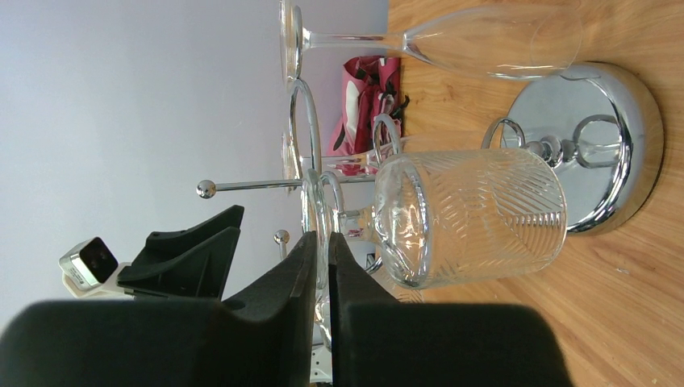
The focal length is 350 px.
<question>From the camera, how far is the point at (481,53)?</question>
<answer>0.242 m</answer>
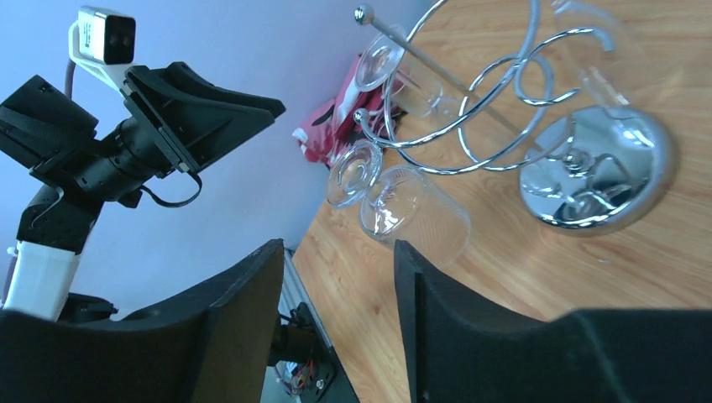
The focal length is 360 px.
<question>From the camera, how far is the rack @ (599,172)?</question>
<answer>0.360 m</answer>
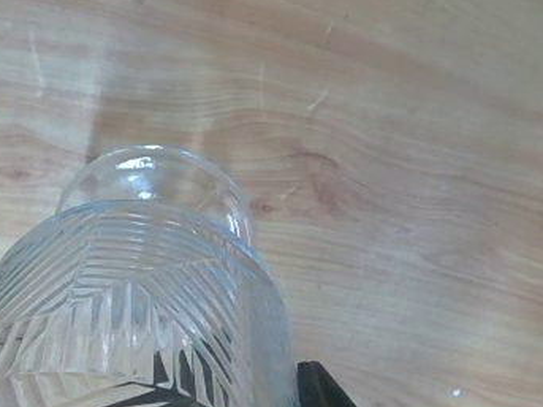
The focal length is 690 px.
<question>From the camera, how far is the point at (456,200)?</question>
<answer>0.216 m</answer>
